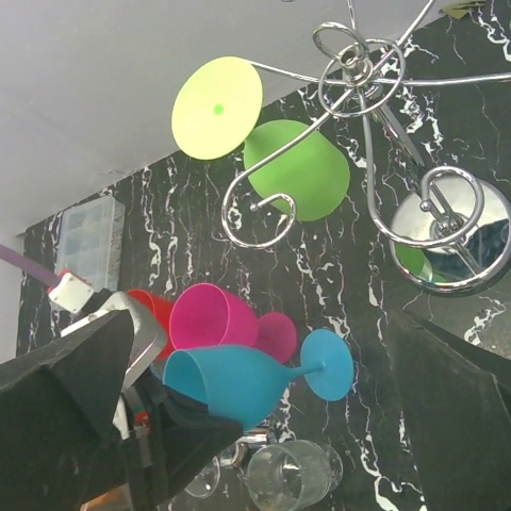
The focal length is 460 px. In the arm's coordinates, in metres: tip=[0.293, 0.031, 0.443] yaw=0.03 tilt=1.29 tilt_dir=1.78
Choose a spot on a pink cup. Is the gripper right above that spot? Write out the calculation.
Pink cup: at (212, 316)
Where the gripper would land: (473, 397)
Error right in the picture ≈ -0.254 m
Error up in the picture ≈ 0.100 m
Picture right, in the arm's axes = (cos(yaw), sin(yaw)) = (cos(0.03), sin(0.03)) = (1.000, 0.030)
Picture up, in the arm's axes = (-sin(yaw), cos(yaw)) = (-0.030, 1.000)
Move = error right × picture right + error up × picture up = -0.254 × (1.000, 0.030) + 0.100 × (-0.030, 1.000) = (-0.257, 0.092) m
Target = tip + move = (0.293, 0.031) + (-0.257, 0.092) = (0.036, 0.123) m
Length of the move = √((-0.257)² + 0.092²) = 0.273 m
Lined up (within 0.02 m)? 0.273 ≥ 0.02, so no
